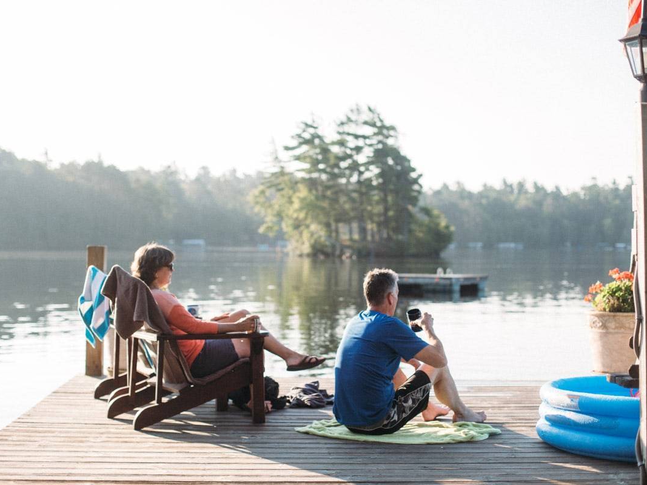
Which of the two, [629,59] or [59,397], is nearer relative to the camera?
[629,59]

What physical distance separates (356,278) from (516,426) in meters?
33.8

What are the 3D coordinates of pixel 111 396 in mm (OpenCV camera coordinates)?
(-1506, 1091, 5643)

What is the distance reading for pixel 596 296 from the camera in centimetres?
756

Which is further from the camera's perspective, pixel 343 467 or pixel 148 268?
pixel 148 268

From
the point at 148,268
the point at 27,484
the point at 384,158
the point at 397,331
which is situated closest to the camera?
the point at 27,484

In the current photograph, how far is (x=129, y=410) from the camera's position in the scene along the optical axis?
18.3 feet

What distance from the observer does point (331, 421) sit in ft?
17.0

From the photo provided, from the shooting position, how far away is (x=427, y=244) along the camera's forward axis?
69510mm

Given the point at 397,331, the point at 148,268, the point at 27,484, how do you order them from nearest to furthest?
the point at 27,484 < the point at 397,331 < the point at 148,268

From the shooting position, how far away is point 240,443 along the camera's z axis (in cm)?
475

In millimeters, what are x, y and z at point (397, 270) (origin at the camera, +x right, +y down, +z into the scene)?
(4332, 1615, 46599)

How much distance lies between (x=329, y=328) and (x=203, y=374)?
13309 millimetres

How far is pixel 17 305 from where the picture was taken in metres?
22.9

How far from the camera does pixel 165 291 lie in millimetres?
5354

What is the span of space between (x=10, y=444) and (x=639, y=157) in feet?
12.3

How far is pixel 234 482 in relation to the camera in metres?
3.87

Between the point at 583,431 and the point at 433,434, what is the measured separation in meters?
0.91

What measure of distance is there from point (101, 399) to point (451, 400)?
2.75 metres

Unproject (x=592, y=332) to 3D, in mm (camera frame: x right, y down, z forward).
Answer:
(2512, 840, 7425)

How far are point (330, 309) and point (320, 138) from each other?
45000mm

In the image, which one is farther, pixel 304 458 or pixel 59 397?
pixel 59 397

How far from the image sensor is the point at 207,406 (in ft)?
19.7
